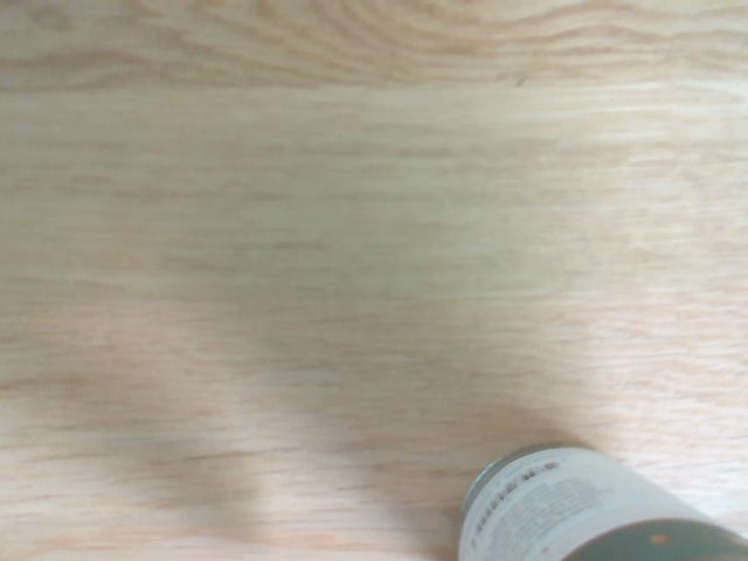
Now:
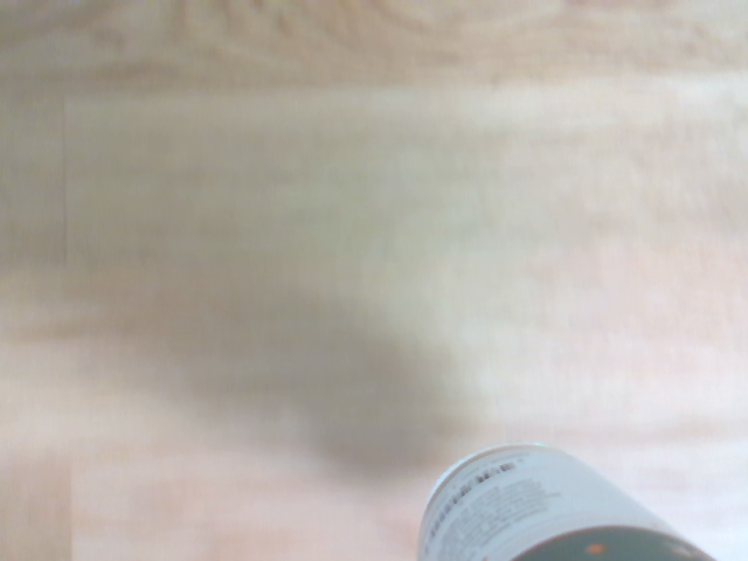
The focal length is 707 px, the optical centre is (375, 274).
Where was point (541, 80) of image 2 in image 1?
[576, 76]
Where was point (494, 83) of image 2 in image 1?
[520, 80]
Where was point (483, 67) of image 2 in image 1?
[506, 60]
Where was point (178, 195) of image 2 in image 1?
[134, 213]
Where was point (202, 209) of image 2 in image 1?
[164, 231]
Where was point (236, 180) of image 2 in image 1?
[205, 195]
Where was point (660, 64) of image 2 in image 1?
[719, 60]
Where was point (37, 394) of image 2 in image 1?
out of view
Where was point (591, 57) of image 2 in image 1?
[637, 50]
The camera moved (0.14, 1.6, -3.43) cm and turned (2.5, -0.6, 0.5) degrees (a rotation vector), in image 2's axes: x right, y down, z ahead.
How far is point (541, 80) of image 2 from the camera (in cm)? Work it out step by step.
In image 1: (576, 76)
Lens distortion: small
Corrected for the turn = (576, 76) rotated by (-2.5, 0.6, -0.5) degrees = (580, 107)
Disparity in x = 580 - 541 = 39 px
Pixels from centre = 580 - 375 = 205 px
Depth = (focal length · move right - pixels from centre · move ahead) / disparity = (707 · 0.14 - 205 · (-3.43)) / 39 = (98.98 - (-703.15)) / 39 = 802.13 / 39 = 20.6 cm
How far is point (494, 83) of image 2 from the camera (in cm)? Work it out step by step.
In image 1: (520, 80)
Lens distortion: small
Corrected for the turn = (520, 80) rotated by (-2.5, 0.6, -0.5) degrees = (525, 111)
Disparity in x = 525 - 494 = 31 px
Pixels from centre = 525 - 375 = 150 px
Depth = (focal length · move right - pixels from centre · move ahead) / disparity = (707 · 0.14 - 150 · (-3.43)) / 31 = (98.98 - (-514.5)) / 31 = 613.48 / 31 = 19.8 cm
